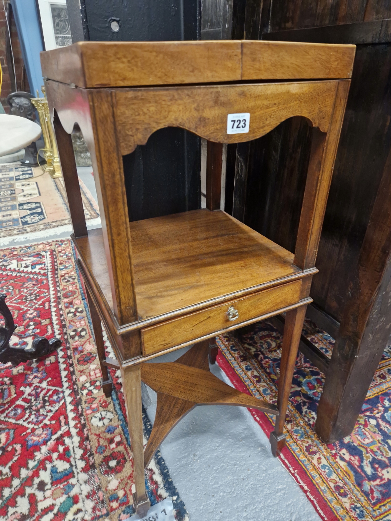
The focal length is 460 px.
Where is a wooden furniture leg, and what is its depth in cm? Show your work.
Position in the image: (135, 434)
Endpoints: (130, 366), (141, 517)
Apparent span = sqrt((141 - 130)**2 + (517 - 366)**2) = 151 px
Actual span ~ 28.0 cm
Distance from the camera = focal length * actual span / apparent span = 460 * 28.0 / 151 = 85.3 cm
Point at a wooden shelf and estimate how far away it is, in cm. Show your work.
Position in the image: (190, 260)
Endpoints: (85, 264), (291, 256)
Apparent span = sqrt((291 - 85)**2 + (264 - 256)**2) = 206 px
Actual span ~ 40.9 cm
Distance from the camera = focal length * actual span / apparent span = 460 * 40.9 / 206 = 91.3 cm
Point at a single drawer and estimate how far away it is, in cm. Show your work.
Position in the image: (218, 318)
Endpoints: (143, 344), (301, 288)
Apparent span = sqrt((301 - 143)**2 + (344 - 288)**2) = 168 px
Actual span ~ 30.0 cm
Distance from the camera = focal length * actual span / apparent span = 460 * 30.0 / 168 = 82.1 cm
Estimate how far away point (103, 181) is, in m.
0.630
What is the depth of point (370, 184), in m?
0.954
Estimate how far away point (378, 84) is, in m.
0.880
